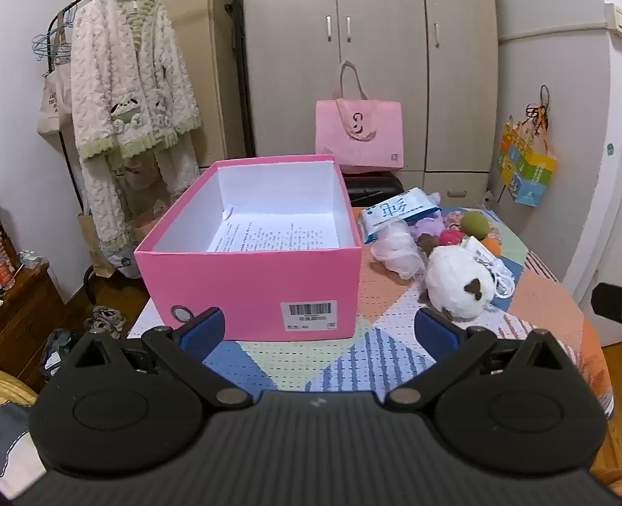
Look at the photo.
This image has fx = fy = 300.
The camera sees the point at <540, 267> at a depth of 36 cm.
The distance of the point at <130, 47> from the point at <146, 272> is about 94 cm.
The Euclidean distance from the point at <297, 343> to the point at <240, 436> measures 25 cm.
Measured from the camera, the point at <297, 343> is 29 cm away.
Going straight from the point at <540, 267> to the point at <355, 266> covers 34 cm.
